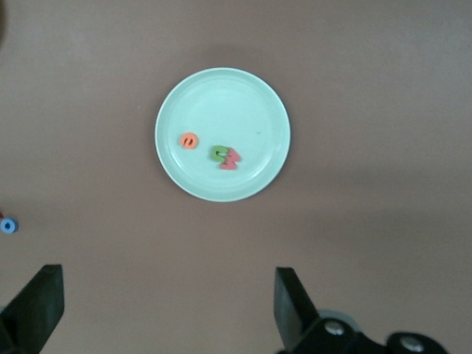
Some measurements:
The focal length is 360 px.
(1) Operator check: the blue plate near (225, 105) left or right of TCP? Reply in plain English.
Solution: The lateral correction needed for the blue plate near (225, 105) is to the right.
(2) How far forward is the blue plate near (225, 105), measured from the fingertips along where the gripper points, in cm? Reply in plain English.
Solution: Moving straight along its axis, the tool tip reaches the level of the blue plate near (225, 105) after 39.1cm.
